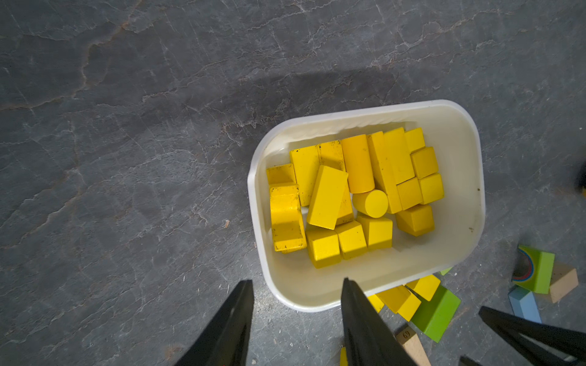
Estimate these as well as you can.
Question: Which way across the photo must the blue block located at column 522, row 298 be dragged so that it reaches the white plastic tub located at column 306, row 287? Answer right or left.
Answer: left

Question: Benchmarked against the blue block located at column 522, row 298, is the white plastic tub located at column 306, row 287 farther or closer from the viewer's standpoint?
Answer: closer

